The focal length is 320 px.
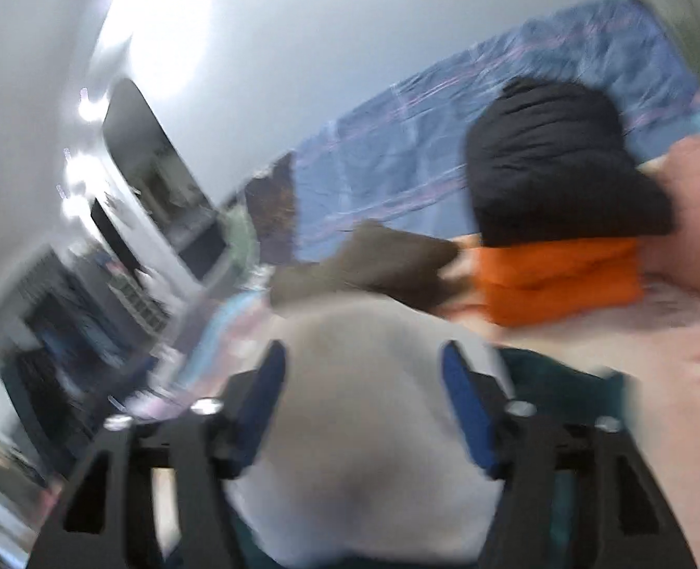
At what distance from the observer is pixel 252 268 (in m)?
1.450

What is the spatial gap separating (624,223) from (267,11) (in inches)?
58.42

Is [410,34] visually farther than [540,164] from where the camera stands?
Yes

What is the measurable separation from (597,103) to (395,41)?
0.907 m

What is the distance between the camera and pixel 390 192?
1001 mm

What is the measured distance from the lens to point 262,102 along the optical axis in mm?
1274

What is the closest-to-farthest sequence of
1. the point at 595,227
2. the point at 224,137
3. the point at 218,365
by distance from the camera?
the point at 595,227
the point at 218,365
the point at 224,137

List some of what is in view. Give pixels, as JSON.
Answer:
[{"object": "dark teal garment", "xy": [554, 375]}]

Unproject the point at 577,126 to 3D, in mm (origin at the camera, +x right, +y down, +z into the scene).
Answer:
(241, -164, 243)

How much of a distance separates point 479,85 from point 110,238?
390.6cm

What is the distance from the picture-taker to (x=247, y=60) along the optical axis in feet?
3.792

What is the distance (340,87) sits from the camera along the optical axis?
108.0cm

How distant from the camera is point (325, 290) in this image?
50.0cm

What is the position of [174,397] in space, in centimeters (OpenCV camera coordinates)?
(-48.7, 31.9, 74.9)

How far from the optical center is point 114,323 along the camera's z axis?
3210 millimetres

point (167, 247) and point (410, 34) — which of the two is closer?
point (410, 34)

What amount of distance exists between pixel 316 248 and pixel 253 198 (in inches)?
20.36

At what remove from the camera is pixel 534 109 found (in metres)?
0.291
